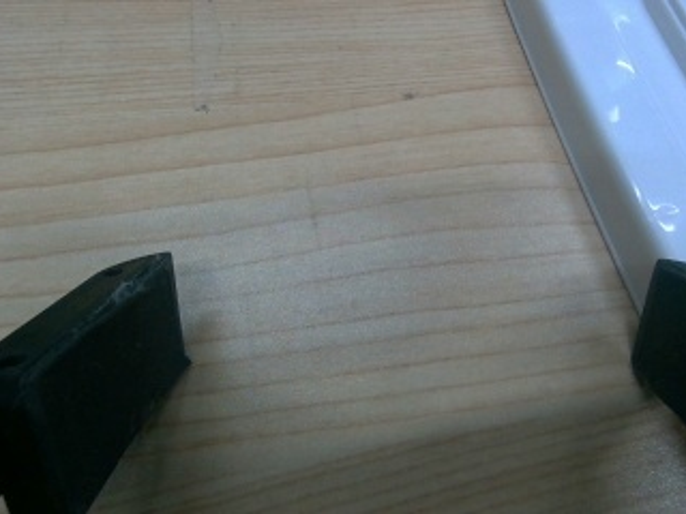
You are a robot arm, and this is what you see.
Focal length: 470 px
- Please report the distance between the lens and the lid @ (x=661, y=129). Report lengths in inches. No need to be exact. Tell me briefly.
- The camera is separated from the lid @ (x=661, y=129) by 4 inches.
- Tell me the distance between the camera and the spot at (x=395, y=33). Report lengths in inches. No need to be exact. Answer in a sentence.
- Measured from the camera, the spot at (x=395, y=33) is 5 inches away.
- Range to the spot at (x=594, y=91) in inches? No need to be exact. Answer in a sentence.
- In this image, the depth of the spot at (x=594, y=91) is roughly 5 inches.
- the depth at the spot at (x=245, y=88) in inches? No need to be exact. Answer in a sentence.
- The z-distance from the camera to the spot at (x=245, y=88) is 5 inches.
